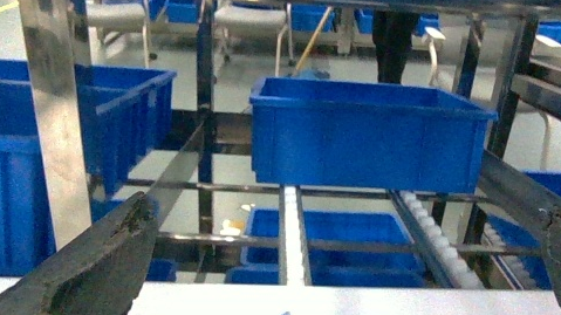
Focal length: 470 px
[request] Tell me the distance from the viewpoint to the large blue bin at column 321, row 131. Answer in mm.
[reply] Roughly 868 millimeters
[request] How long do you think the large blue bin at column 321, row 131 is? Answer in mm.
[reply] Roughly 441 millimeters
